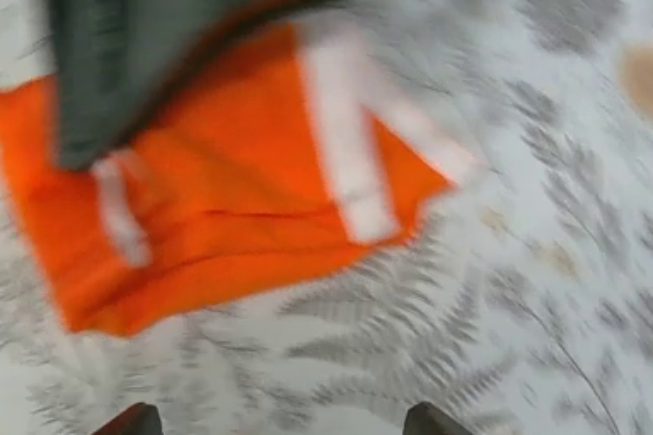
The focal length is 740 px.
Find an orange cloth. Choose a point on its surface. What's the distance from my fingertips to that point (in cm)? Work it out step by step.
Where the fingertips would meet: at (280, 420), depth ≈ 14.9 cm
Orange cloth: at (225, 183), depth ≈ 29.2 cm
Forward = object depth - fingertip depth = 29.2 - 14.9 = 14.3 cm
Right of the fingertips ≈ -2.2 cm
Down from the fingertips ≈ -7.6 cm
Total distance = sqrt(forward^2 + right^2 + down^2) = sqrt(14.3^2 + (-2.2)^2 + (-7.6)^2) = 16.3 cm
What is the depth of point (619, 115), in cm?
37.2
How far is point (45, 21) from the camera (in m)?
0.253
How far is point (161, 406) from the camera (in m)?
0.292
